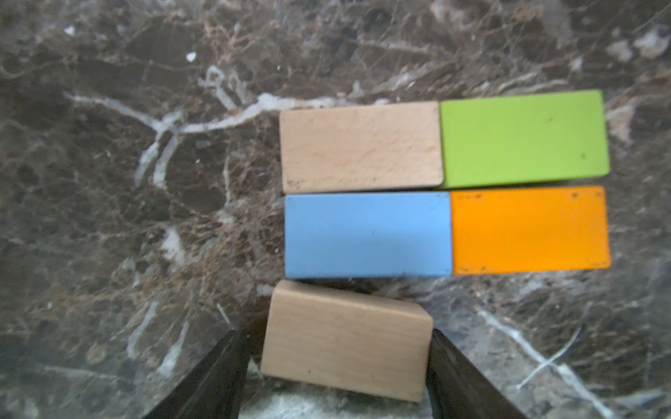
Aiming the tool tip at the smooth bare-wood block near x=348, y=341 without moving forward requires 5 millimetres to the right and 12 millimetres up.
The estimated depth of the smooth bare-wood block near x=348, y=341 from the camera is 83 millimetres.
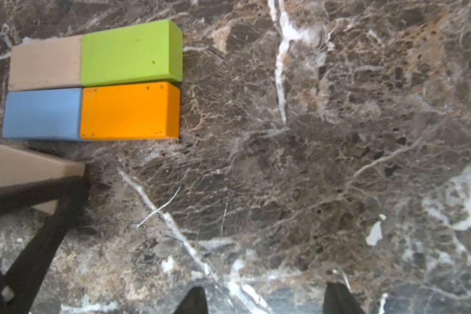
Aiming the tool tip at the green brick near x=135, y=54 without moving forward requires 77 millimetres to the left and 59 millimetres up.
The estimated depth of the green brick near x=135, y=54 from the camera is 158 millimetres.
